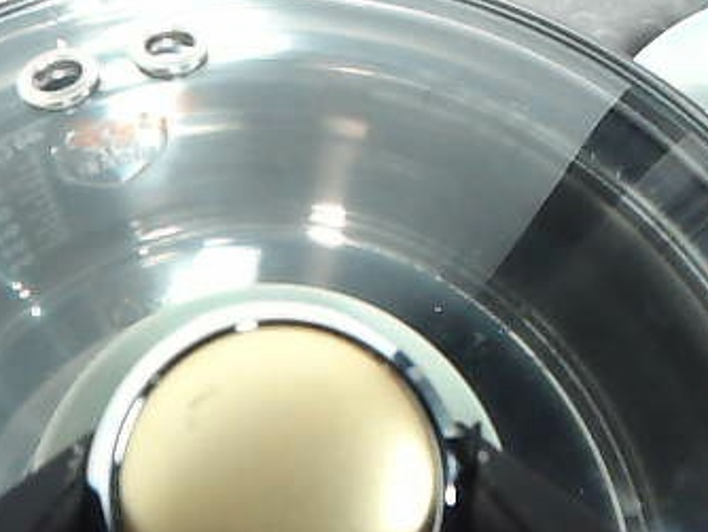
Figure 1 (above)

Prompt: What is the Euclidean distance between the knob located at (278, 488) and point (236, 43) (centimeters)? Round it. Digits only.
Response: 10

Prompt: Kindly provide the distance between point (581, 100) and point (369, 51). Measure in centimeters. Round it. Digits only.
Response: 4

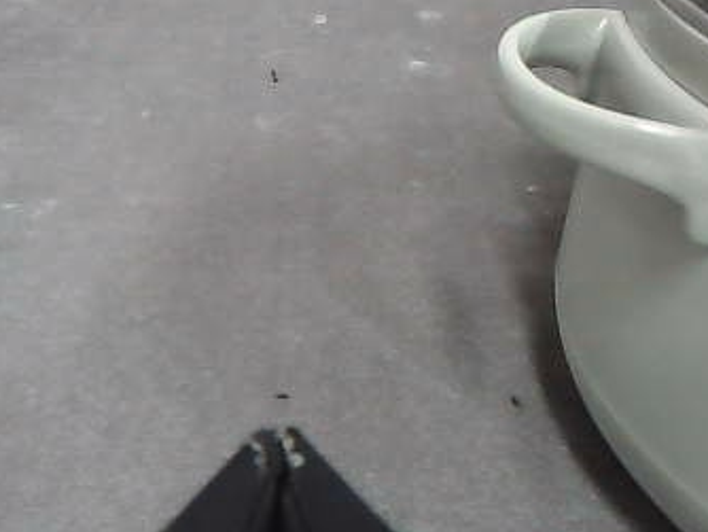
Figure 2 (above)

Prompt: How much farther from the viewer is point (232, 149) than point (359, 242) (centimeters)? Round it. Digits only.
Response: 6

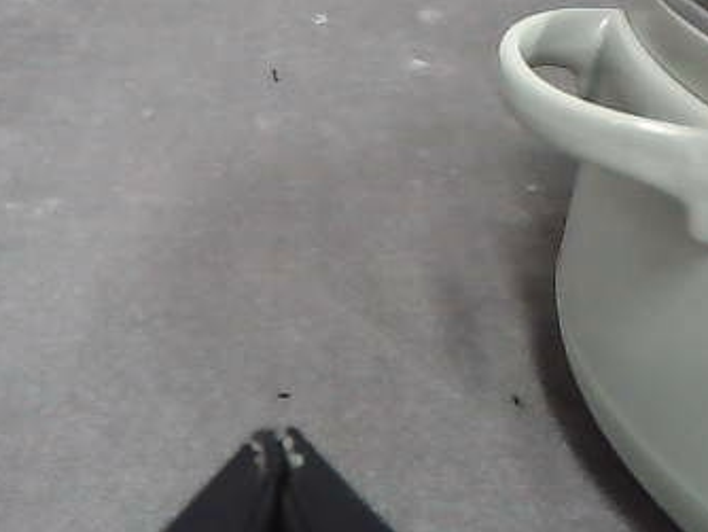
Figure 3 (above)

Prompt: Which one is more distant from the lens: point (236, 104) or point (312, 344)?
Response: point (236, 104)

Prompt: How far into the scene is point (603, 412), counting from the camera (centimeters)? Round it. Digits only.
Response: 27

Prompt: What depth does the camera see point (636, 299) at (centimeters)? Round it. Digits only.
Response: 24

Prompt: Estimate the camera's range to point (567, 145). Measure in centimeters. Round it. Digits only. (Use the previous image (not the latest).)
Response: 21

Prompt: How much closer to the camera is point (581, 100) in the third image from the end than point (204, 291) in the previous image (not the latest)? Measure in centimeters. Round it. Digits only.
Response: 17

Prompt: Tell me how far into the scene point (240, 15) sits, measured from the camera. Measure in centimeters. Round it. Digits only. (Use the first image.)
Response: 18

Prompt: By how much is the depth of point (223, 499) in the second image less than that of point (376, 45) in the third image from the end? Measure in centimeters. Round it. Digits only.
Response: 8

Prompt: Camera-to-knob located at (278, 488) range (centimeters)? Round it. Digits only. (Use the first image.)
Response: 11

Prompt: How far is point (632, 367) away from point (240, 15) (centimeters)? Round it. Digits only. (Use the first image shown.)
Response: 10

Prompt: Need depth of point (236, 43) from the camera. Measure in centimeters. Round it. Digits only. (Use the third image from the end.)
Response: 18

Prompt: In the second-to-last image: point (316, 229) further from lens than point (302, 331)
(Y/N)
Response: Y.

